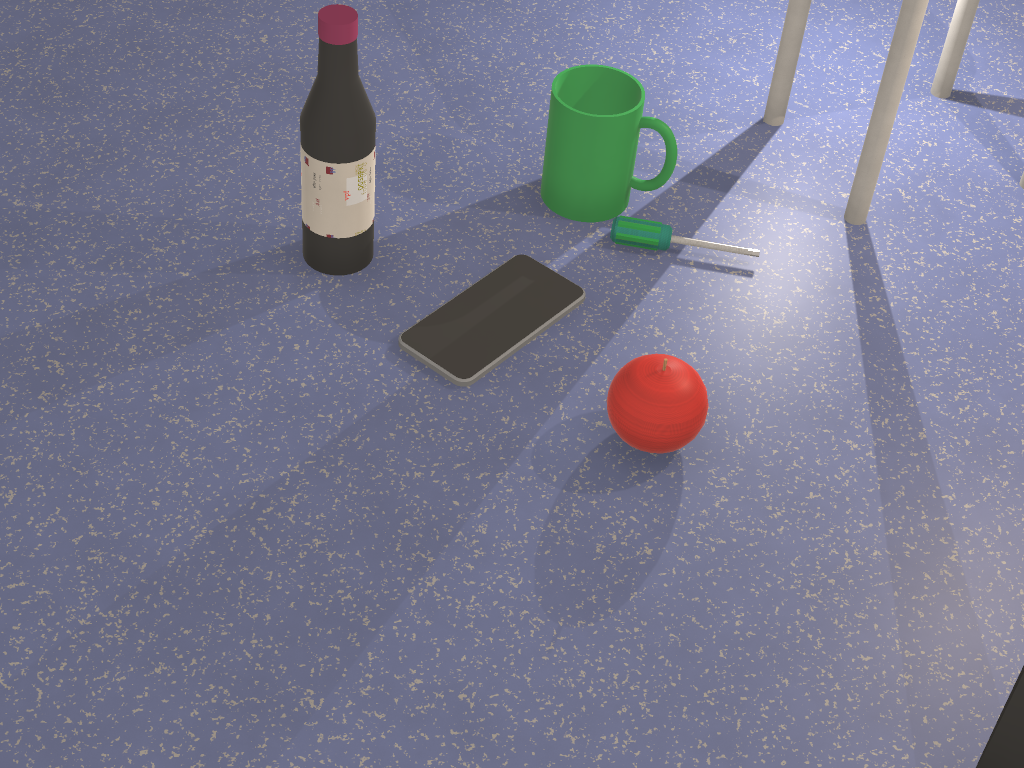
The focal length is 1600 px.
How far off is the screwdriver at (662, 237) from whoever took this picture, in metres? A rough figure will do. 1.4
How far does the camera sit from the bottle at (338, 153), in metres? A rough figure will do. 1.3
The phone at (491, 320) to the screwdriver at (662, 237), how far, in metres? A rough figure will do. 0.2
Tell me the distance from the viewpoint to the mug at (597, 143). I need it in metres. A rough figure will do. 1.4
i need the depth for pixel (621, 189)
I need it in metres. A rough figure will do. 1.4
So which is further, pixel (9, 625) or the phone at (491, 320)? phone at (491, 320)
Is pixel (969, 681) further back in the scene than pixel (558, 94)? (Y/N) N
